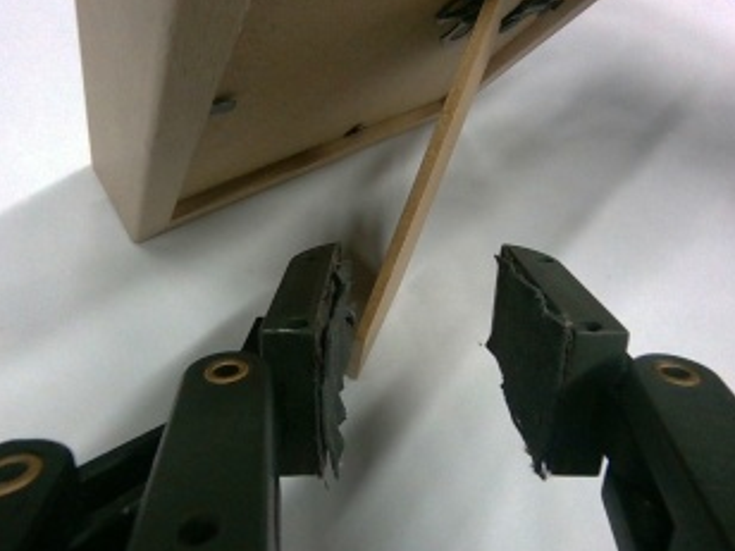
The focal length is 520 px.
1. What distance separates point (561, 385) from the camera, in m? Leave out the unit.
0.074
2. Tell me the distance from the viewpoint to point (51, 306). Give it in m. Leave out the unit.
0.125
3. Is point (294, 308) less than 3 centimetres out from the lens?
nope
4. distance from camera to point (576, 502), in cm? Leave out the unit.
12.7
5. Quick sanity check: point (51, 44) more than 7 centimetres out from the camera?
yep
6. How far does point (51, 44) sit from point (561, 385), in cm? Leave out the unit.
18.7
